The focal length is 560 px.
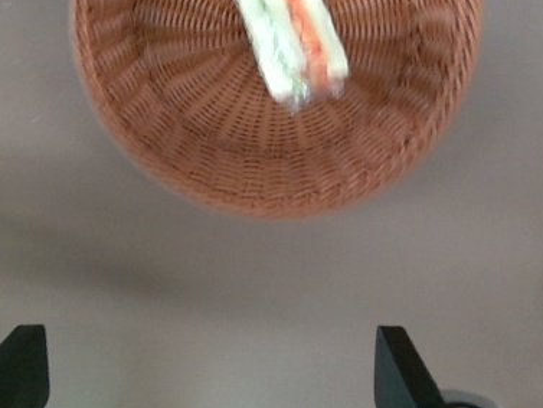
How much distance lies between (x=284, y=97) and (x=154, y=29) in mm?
158

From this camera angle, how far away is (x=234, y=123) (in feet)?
1.541

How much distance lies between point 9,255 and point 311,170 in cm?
31.3

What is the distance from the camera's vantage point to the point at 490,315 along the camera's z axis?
1.832 ft

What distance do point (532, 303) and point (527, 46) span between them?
0.822ft

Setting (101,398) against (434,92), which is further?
(101,398)

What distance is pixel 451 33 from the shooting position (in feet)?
1.292

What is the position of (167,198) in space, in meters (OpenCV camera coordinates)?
(-0.095, -0.006, 0.513)

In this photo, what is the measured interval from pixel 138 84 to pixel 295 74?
0.560ft

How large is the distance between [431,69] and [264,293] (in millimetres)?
267

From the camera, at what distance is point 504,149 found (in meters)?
0.480

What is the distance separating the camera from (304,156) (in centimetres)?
47.3

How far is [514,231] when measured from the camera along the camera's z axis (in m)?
0.516

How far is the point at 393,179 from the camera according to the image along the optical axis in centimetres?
43.7

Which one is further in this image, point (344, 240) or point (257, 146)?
point (344, 240)

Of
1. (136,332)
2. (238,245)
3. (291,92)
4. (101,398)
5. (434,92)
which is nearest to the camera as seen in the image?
(291,92)

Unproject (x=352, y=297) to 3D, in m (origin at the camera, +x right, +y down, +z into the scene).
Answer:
(0.078, 0.090, 0.555)

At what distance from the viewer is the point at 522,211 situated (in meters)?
0.506

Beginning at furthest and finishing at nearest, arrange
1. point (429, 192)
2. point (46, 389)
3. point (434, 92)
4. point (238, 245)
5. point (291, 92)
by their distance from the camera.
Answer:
1. point (238, 245)
2. point (429, 192)
3. point (434, 92)
4. point (291, 92)
5. point (46, 389)

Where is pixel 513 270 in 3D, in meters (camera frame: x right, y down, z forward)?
(0.226, 0.061, 0.534)

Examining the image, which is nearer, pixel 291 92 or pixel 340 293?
pixel 291 92

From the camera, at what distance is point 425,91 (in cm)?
42.1

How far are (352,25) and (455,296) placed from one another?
0.283 meters
